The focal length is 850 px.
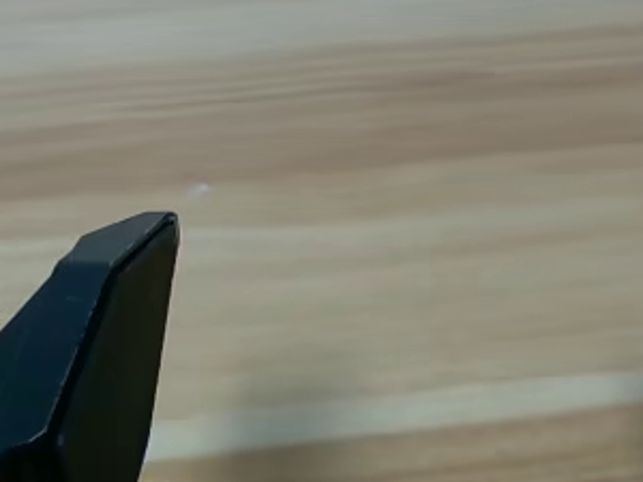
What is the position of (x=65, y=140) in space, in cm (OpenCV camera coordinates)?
(-6.8, -2.7, 22.7)

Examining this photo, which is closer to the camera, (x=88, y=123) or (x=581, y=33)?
(x=88, y=123)

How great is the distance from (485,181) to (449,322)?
0.048 metres

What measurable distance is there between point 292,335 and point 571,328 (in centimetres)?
6.0

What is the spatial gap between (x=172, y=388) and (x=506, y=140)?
0.111m

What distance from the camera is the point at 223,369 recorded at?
178 millimetres

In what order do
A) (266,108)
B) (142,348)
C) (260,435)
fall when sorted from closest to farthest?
1. (142,348)
2. (260,435)
3. (266,108)

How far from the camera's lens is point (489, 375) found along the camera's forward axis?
0.572 feet

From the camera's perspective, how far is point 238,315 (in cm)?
18.7

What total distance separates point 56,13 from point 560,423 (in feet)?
0.686

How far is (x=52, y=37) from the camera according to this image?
270mm

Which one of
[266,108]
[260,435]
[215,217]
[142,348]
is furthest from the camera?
[266,108]

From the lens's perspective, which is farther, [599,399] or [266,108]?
[266,108]

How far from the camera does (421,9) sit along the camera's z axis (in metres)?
0.270

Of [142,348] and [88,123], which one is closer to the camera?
[142,348]

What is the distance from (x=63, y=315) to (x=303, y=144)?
14.0cm

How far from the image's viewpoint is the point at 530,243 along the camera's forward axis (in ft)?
0.658

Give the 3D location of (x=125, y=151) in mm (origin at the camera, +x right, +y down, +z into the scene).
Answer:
(-51, -24, 223)

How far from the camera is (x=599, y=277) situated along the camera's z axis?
192 mm

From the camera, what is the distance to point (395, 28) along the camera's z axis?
263 mm

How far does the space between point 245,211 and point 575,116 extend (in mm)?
95

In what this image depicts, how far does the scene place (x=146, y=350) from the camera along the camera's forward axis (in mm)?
114

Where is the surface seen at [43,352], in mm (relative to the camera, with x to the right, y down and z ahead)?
(-28, 11, 88)
